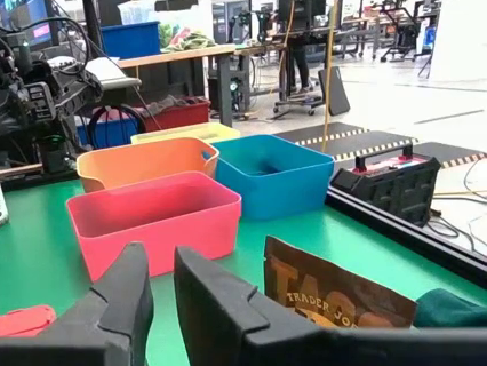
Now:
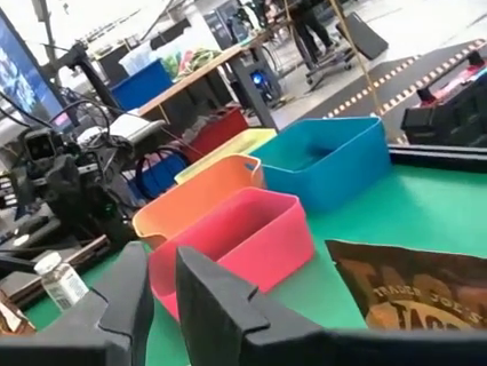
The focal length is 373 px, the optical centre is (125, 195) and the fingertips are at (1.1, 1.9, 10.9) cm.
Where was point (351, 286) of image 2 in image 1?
[268, 285]
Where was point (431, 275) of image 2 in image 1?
[346, 295]
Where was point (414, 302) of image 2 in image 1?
[317, 314]
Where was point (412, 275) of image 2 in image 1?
[329, 290]
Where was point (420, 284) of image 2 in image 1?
[331, 300]
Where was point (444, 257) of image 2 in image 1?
[368, 284]
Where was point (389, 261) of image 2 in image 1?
[316, 273]
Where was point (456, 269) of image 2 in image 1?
[372, 296]
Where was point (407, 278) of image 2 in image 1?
[323, 292]
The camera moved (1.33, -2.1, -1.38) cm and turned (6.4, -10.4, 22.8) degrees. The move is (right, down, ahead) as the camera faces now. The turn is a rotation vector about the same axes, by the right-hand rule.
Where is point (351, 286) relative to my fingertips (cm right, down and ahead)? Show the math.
Match in image 1: (268, 285)
Lens distortion: small
Corrected for the turn = (268, 285) rotated by (-6.4, 10.4, -22.8) degrees = (393, 255)
Disparity in x = 393 - 351 = 42 px
Pixels from centre = 393 - 125 = 268 px
Depth = (focal length · move right - pixels from centre · move ahead) / disparity = (373 · 1.33 - 268 · (-1.38)) / 42 = (496.09 - (-369.84)) / 42 = 865.93 / 42 = 20.6 cm
Right of the camera = (x - centre x) · depth / focal length = (351 - 125) · 20.6 / 373 = 12.5 cm
Down from the camera = (y - centre y) · depth / focal length = (286 - 195) · 20.6 / 373 = 5.0 cm
From the fingertips = (right, down, depth) - fingertips = (12.5, 5.0, 20.6) - (1.1, 1.9, 10.9) = (11.4, 3.1, 9.7) cm
Between the fingers? no
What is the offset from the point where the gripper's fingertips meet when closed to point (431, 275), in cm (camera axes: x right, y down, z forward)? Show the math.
Match in image 1: (346, 295)
Lens distortion: small
Corrected for the turn = (346, 295) rotated by (-6.4, 10.4, -22.8) degrees = (492, 232)
Disparity in x = 492 - 431 = 61 px
Pixels from centre = 492 - 125 = 367 px
Depth = (focal length · move right - pixels from centre · move ahead) / disparity = (373 · 1.33 - 367 · (-1.38)) / 61 = (496.09 - (-506.46)) / 61 = 1002.55 / 61 = 16.4 cm
Right of the camera ≈ 13.7 cm
Down from the camera ≈ 3.6 cm
From the fingertips = (right, down, depth) - fingertips = (13.7, 3.6, 16.4) - (1.1, 1.9, 10.9) = (12.6, 1.7, 5.5) cm
Between the fingers? no
